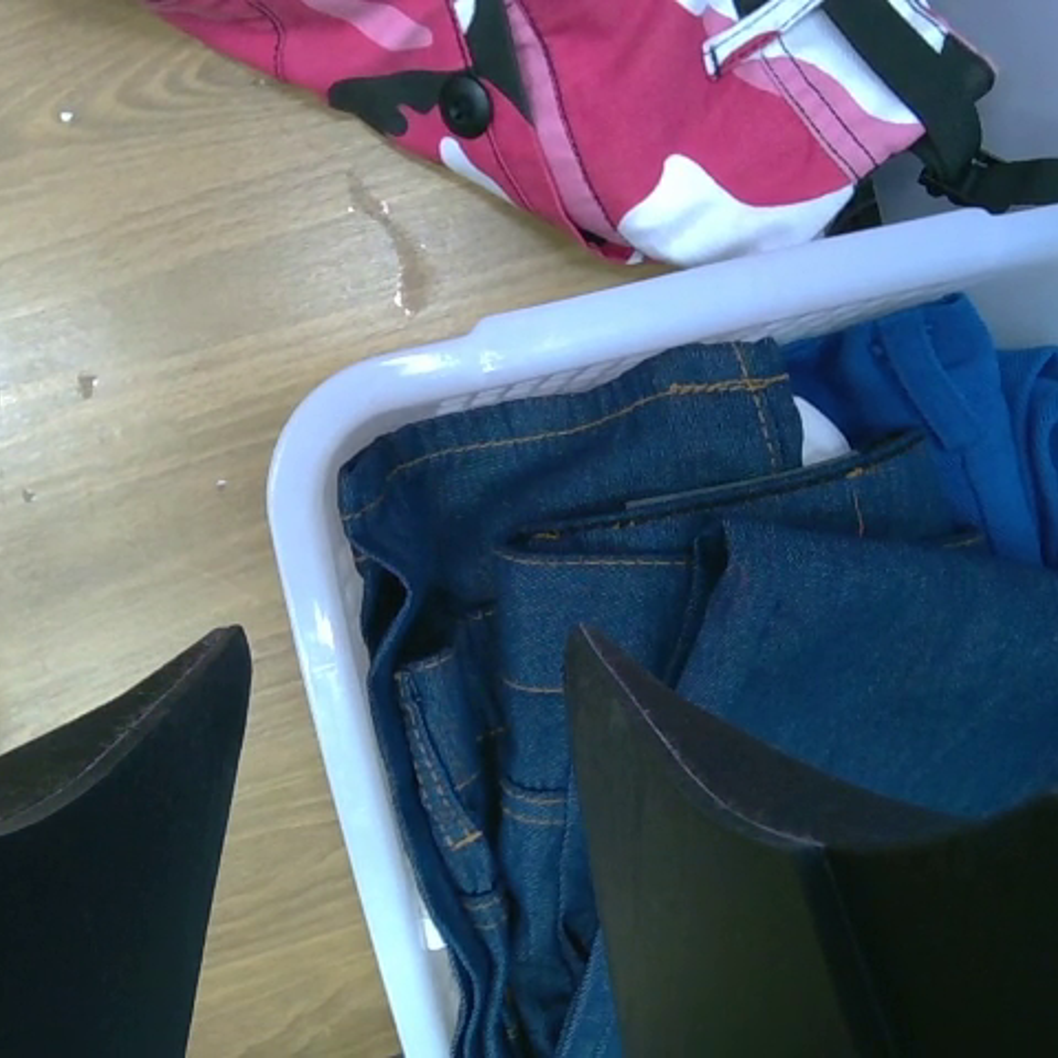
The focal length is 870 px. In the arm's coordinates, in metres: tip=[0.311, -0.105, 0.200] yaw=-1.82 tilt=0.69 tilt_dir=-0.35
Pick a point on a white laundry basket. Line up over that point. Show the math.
White laundry basket: pixel (1052, 274)
Going straight down, the gripper lands at: (389, 544)
Gap right in the image ≈ 0.188 m
Gap up in the image ≈ 0.072 m
Image right, in the arm's axes = (cos(yaw), sin(yaw)) = (cos(-1.82), sin(-1.82)) = (-0.247, -0.969)
Image up, in the arm's axes = (-sin(yaw), cos(yaw)) = (0.969, -0.247)
Move = gap right * image right + gap up * image up = 0.188 * (-0.247, -0.969) + 0.072 * (0.969, -0.247) = (0.023, -0.200) m
Goal = tip + move = (0.311, -0.105) + (0.023, -0.200) = (0.334, -0.305) m
Distance to move = sqrt(0.023^2 + (-0.200)^2) = 0.201 m
Lined up before moving (within 0.02 m)? 0.201 >= 0.02, so no
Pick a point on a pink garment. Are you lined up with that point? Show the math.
Pink garment: pixel (675, 131)
Going straight down, the gripper lands at: (389, 544)
Gap right in the image ≈ 0.090 m
Gap up in the image ≈ 0.117 m
Image right, in the arm's axes = (cos(yaw), sin(yaw)) = (cos(-1.82), sin(-1.82)) = (-0.247, -0.969)
Image up, in the arm's axes = (-sin(yaw), cos(yaw)) = (0.969, -0.247)
Move = gap right * image right + gap up * image up = 0.090 * (-0.247, -0.969) + 0.117 * (0.969, -0.247) = (0.091, -0.116) m
Goal = tip + move = (0.311, -0.105) + (0.091, -0.116) = (0.402, -0.221) m
Distance to move = sqrt(0.091^2 + (-0.116)^2) = 0.147 m
Lined up (within 0.02 m)? 0.147 >= 0.02, so no
